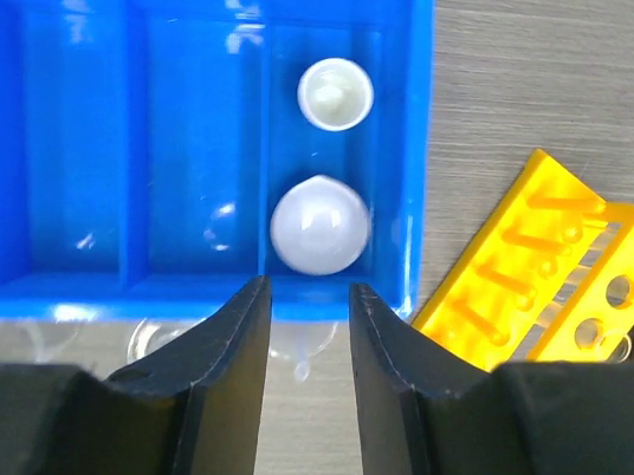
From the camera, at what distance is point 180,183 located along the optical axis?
1.075 feet

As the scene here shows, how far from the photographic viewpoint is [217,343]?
0.298 feet

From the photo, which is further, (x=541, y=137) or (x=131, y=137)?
(x=541, y=137)

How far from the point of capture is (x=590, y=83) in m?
0.350

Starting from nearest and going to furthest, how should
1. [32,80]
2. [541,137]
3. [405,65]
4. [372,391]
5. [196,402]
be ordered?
1. [196,402]
2. [372,391]
3. [405,65]
4. [32,80]
5. [541,137]

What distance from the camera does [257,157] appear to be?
1.085ft

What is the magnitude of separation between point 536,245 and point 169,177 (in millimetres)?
254

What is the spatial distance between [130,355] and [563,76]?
15.27 inches

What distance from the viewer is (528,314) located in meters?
0.352

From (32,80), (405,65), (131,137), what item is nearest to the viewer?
(405,65)

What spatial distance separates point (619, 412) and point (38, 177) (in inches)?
14.24

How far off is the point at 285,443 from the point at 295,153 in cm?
22.6

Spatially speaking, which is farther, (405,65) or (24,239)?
(24,239)

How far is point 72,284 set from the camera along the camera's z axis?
0.292m

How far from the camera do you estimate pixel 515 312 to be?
0.350 m

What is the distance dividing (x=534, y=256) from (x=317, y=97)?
0.655ft

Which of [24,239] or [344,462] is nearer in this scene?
[24,239]

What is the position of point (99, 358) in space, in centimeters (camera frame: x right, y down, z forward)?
(-16.1, 9.0, 34.2)

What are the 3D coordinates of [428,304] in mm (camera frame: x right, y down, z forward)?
(86, 52, 357)

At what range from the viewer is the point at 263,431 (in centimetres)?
36.2

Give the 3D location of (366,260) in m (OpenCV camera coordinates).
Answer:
(0.036, 0.017, 0.341)

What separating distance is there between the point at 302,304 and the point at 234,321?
6.48 inches

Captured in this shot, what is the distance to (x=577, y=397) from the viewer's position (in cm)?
3.2
